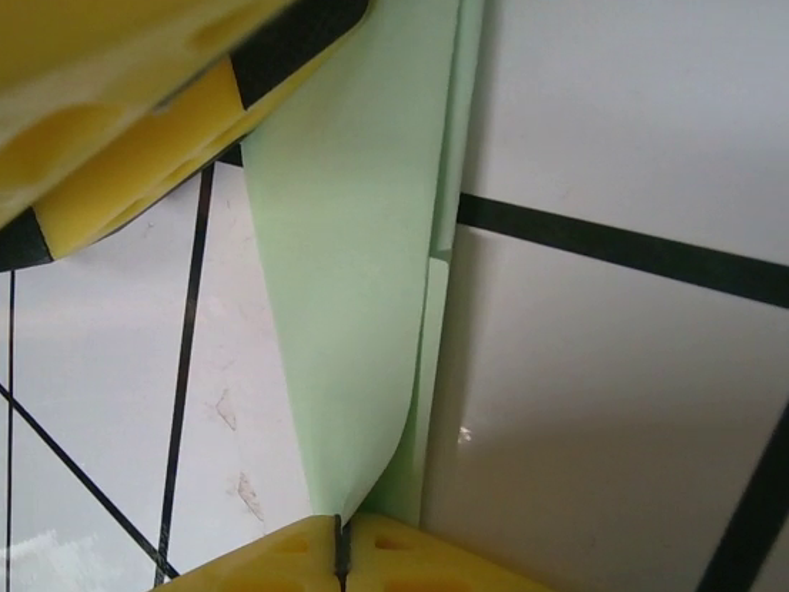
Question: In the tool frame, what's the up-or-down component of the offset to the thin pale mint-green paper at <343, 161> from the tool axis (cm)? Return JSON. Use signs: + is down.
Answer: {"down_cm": -5.8}

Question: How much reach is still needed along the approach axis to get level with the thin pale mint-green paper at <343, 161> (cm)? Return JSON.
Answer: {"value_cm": 2.0}

